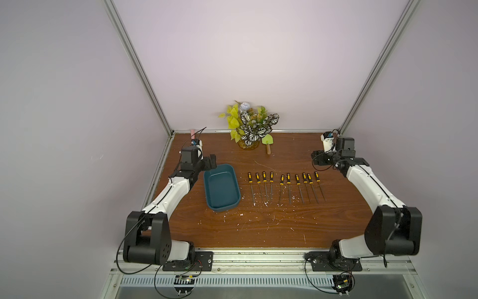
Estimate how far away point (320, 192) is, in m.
0.946
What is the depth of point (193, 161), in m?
0.700
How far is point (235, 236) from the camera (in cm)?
82.1
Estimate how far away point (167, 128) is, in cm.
123.0
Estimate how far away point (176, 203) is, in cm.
54.3
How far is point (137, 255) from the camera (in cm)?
42.6
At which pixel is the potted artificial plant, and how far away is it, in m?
(247, 126), 0.901 m
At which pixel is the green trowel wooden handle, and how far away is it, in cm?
(268, 140), 119.3 cm
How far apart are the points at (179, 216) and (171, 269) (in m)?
0.225
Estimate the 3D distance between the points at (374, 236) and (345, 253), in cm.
22.8
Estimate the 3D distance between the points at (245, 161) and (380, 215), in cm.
73.1
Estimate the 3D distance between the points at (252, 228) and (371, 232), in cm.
50.1
